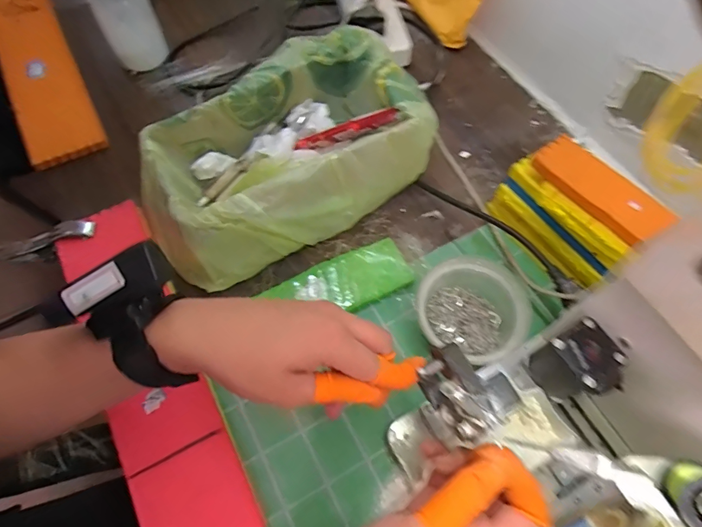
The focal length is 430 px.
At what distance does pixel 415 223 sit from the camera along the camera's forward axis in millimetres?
491

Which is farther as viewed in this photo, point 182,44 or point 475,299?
point 182,44

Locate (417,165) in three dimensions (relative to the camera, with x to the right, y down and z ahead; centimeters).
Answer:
(7.1, -10.4, 45.9)

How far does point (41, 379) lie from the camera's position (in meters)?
0.289

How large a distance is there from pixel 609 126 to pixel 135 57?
0.603 m

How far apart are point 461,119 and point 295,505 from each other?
1.552 feet

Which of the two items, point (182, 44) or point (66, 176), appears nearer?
point (182, 44)

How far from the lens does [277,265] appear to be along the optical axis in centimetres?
45.0

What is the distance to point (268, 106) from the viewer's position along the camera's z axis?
45.3cm

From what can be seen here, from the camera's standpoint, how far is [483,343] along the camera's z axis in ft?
1.312

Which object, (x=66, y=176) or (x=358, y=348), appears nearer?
(x=358, y=348)

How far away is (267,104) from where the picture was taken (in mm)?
450

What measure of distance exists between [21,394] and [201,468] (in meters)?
0.139

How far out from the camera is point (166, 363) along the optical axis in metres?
0.279

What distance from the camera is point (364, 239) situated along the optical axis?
468 millimetres

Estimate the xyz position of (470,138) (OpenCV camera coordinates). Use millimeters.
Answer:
(151, -157, 546)

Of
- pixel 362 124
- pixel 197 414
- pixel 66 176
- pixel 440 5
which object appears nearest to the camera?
pixel 197 414

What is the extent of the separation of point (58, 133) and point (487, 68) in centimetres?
60.7

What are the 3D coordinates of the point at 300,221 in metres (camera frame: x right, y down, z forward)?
(-0.049, -0.041, 0.419)

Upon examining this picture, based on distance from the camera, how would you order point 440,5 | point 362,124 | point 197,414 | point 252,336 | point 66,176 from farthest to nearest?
point 66,176, point 440,5, point 362,124, point 197,414, point 252,336

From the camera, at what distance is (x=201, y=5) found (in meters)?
0.610

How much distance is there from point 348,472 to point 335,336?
16.0cm

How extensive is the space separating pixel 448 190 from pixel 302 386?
31.8 cm
